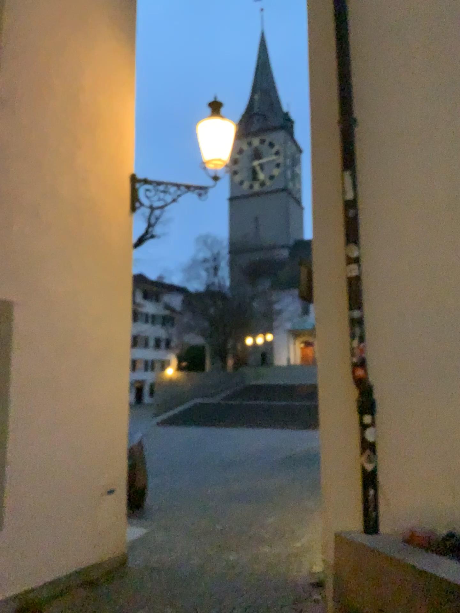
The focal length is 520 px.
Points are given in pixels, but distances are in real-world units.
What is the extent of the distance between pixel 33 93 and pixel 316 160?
95.6 inches

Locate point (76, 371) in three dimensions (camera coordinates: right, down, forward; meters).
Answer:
(-1.37, 0.64, 4.67)

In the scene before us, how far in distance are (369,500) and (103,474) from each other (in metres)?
2.56

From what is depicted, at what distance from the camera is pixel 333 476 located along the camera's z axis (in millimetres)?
3572

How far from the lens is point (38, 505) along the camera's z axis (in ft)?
13.6

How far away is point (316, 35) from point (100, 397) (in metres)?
3.69

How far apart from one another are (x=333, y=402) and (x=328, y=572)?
1.12 metres

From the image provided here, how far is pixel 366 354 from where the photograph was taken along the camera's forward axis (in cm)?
369

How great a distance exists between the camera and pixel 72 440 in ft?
14.9

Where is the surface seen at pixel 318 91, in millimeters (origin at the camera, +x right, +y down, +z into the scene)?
(691, -1612, 3996)

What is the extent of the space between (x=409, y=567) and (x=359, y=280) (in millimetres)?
1858

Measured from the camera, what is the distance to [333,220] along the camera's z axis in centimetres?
376

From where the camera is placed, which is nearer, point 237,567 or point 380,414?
point 380,414

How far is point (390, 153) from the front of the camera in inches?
148

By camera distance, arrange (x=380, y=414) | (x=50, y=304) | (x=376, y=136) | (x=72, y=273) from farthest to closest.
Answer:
1. (x=72, y=273)
2. (x=50, y=304)
3. (x=376, y=136)
4. (x=380, y=414)

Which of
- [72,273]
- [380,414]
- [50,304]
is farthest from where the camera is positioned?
[72,273]

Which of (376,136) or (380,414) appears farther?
(376,136)

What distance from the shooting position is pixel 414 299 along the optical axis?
3.56 meters

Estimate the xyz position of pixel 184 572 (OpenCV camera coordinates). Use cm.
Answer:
(-39, 239, 455)

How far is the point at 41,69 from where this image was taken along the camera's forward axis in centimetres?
447

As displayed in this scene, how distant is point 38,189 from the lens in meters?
4.32

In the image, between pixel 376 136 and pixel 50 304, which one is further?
pixel 50 304

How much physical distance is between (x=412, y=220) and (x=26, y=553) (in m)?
3.82
